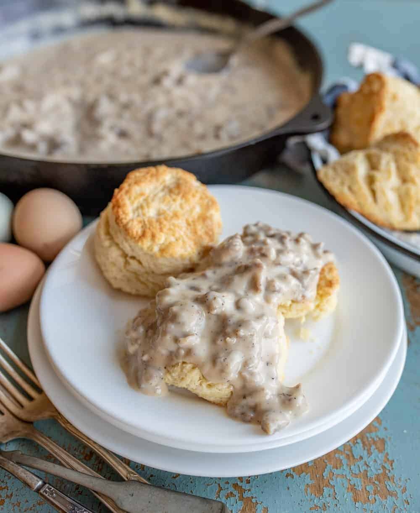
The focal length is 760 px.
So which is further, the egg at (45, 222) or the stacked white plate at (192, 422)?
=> the egg
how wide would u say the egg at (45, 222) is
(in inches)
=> 1.7 inches
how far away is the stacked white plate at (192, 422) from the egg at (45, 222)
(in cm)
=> 18.7 centimetres
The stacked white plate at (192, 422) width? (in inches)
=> 8.2 inches
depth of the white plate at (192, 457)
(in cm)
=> 40.3 centimetres
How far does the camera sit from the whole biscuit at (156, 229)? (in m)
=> 0.454 metres
